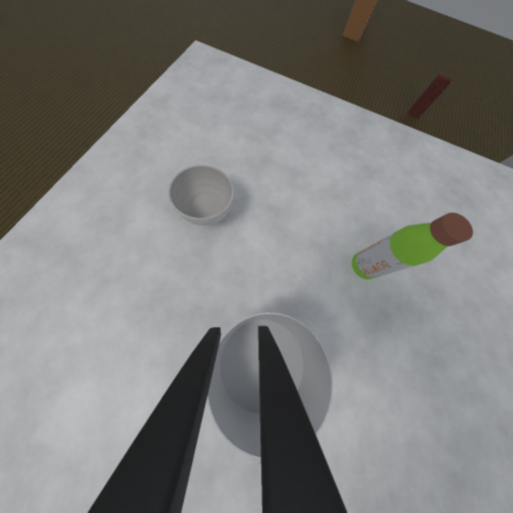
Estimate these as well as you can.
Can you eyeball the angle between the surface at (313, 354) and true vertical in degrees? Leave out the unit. 5
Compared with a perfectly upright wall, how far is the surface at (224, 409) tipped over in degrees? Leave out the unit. 5
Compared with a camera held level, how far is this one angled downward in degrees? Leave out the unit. 72
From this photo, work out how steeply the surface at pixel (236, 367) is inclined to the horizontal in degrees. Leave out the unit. 0
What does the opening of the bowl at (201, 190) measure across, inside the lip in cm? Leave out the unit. 8.6
